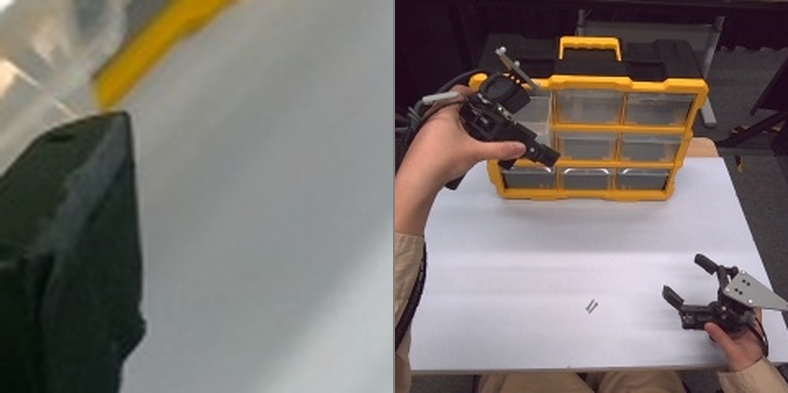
[request] Given pixel column 368, row 202 and pixel column 113, row 144, return the one farther from the camera.
Options: pixel column 113, row 144 | pixel column 368, row 202
[reply] pixel column 368, row 202
[request] camera to pixel column 144, row 36 distance pls
Options: 0.22 m | 0.40 m
[reply] 0.40 m
[request] From where this photo was taken, how far away is pixel column 356, row 44?
Options: 0.43 m | 0.20 m
[reply] 0.43 m
[request] how far away is pixel column 298, row 21 from the camera in this shot
Options: 0.80 m | 0.23 m | 0.43 m
[reply] 0.43 m
[request] what depth is pixel column 313, row 74 at
Options: 0.64 m | 1.47 m | 0.42 m | 0.97 m
[reply] 0.42 m
[request] What's the range from the camera to pixel column 375, row 113?
Options: 0.70 m | 0.25 m | 0.42 m
[reply] 0.42 m
[request] Quick check: how far is pixel column 375, row 113 from pixel column 298, row 21?
Options: 0.13 m | 0.06 m
[reply] 0.06 m
[request] Please compute the straight-line distance between pixel column 313, row 74 and pixel column 368, row 202.
Options: 0.14 m | 0.26 m | 0.07 m | 0.04 m
[reply] 0.07 m
